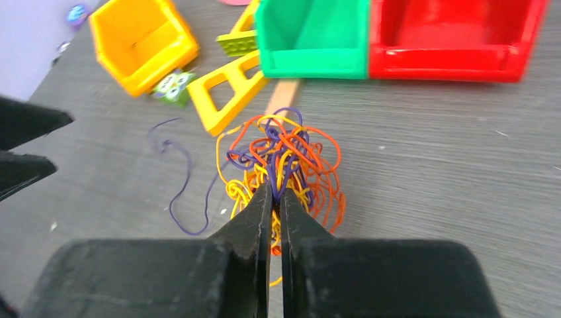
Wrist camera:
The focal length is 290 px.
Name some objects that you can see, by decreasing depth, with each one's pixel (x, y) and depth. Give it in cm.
1. purple round object: [78, 14]; 68.4 cm
2. orange plastic bin: [139, 44]; 51.6 cm
3. green cube: [172, 89]; 39.8 cm
4. yellow plastic bracket: [241, 40]; 37.9 cm
5. green plastic bin: [296, 38]; 36.5 cm
6. yellow plastic bracket: [245, 89]; 34.7 cm
7. wooden block: [285, 92]; 32.6 cm
8. red plastic bin: [477, 40]; 27.7 cm

